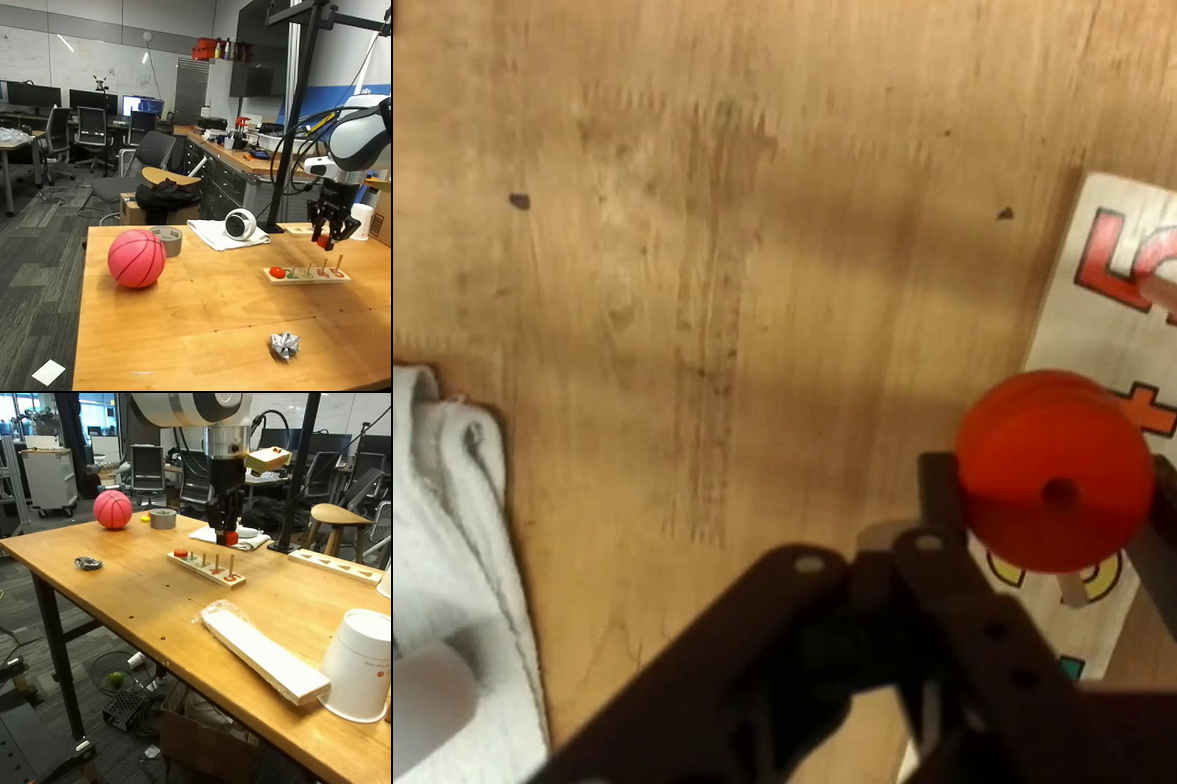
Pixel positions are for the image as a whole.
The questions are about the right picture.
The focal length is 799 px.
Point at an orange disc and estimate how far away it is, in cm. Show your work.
Location: (1054, 473)
Opposite edges: (962, 490), (1150, 455)
Apparent size = sqrt((1150 - 962)^2 + (490 - 455)^2) = 191 px
True size ≈ 3.5 cm
Depth = focal length * true size / apparent size = 799 * 3.5 / 191 = 14.6 cm
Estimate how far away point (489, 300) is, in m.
0.246
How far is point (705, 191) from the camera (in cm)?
23.3
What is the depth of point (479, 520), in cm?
25.5
